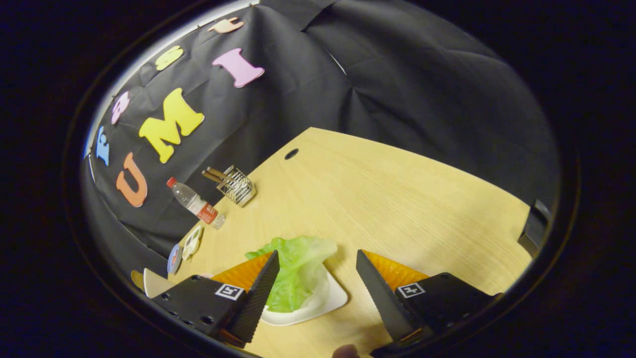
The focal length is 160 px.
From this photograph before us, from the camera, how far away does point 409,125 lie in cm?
61.5

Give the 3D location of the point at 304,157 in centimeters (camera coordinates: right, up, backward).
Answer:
(-5.2, 7.7, -44.6)

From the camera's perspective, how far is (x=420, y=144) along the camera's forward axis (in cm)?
64.4

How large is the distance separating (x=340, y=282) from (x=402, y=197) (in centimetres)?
13.5

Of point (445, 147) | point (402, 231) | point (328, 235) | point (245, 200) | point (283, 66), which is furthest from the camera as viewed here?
point (283, 66)

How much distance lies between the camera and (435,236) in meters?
0.12

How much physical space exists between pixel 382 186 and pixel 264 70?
0.82 m

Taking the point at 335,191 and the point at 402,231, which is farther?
the point at 335,191

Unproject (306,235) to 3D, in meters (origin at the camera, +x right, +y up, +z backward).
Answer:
(-0.023, -0.090, -0.218)

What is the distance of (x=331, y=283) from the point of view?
5.40 inches

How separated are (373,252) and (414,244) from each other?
0.144ft

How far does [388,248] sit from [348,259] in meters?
0.05

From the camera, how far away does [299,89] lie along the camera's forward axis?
676mm

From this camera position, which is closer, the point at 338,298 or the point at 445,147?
the point at 338,298

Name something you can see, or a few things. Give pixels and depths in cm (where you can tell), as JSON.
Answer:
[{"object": "pale wooden table", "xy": [397, 199], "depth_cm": 18.3}, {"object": "red cap", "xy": [172, 182]}, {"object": "crinkled light-green lettuce leaf", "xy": [298, 273]}, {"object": "wire toast rack", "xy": [238, 185]}, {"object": "white square tray", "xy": [322, 303]}]

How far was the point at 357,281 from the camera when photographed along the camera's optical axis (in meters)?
0.13

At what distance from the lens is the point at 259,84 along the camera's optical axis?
0.59 m

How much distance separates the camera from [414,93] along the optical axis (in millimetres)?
449
